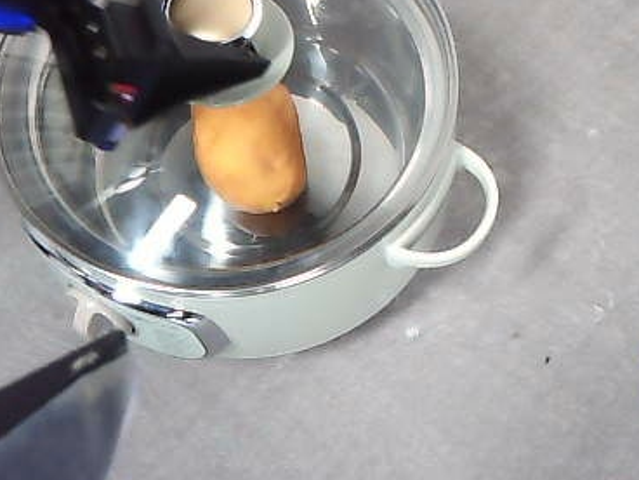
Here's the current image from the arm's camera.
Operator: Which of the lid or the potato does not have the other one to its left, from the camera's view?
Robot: The lid.
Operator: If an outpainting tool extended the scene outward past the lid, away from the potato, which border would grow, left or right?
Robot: Left.
